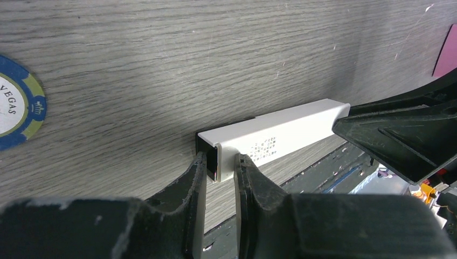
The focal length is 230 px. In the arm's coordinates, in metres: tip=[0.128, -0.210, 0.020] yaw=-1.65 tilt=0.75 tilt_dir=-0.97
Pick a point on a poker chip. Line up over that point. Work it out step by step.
Poker chip: pixel (22, 100)
Where the gripper would land: (207, 146)
Error right in the picture: about -0.087 m
Error up in the picture: about 0.050 m
Picture right, in the arm's axes = (cos(yaw), sin(yaw)) = (cos(-1.65), sin(-1.65)) = (-0.079, -0.997)
Picture up, in the arm's axes = (-sin(yaw), cos(yaw)) = (0.997, -0.079)
Move = error right * picture right + error up * picture up = -0.087 * (-0.079, -0.997) + 0.050 * (0.997, -0.079) = (0.057, 0.083) m
Target = tip + move = (0.128, -0.210) + (0.057, 0.083) = (0.185, -0.127) m
Distance to move = sqrt(0.057^2 + 0.083^2) = 0.101 m
Already lined up (within 0.02 m)? 0.101 >= 0.02, so no
